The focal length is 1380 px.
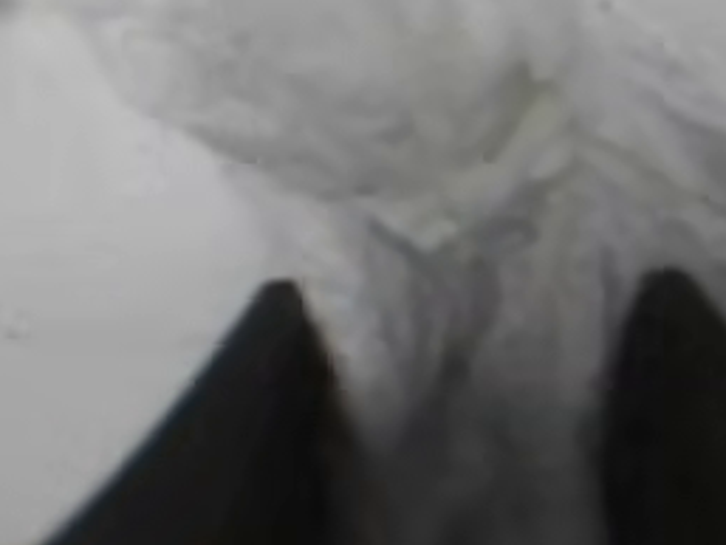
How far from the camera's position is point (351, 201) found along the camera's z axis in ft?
0.377

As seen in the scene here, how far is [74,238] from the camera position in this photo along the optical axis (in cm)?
11.9

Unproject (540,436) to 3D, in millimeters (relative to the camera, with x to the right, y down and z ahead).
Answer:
(15, 14, 118)

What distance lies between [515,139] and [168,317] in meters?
0.033

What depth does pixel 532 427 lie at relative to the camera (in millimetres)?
118

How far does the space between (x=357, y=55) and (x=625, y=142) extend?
0.91 inches

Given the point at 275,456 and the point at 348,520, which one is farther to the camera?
the point at 348,520

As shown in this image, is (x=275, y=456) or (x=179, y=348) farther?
(x=179, y=348)

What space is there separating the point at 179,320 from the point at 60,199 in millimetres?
14

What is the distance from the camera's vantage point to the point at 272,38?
11.0cm

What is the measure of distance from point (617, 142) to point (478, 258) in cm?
1.5

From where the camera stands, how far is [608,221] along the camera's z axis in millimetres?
114

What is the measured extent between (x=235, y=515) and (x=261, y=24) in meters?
0.041

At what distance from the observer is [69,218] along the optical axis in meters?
0.118

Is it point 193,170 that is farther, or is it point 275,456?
point 193,170

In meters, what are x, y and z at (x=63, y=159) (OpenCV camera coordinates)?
(-0.025, -0.009, 0.117)

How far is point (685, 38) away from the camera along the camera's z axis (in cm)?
10.9

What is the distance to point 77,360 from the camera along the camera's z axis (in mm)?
121

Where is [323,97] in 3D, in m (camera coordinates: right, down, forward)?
(-0.003, -0.014, 0.111)

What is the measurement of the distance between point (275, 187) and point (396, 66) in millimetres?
15

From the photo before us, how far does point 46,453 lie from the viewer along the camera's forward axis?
0.396 ft
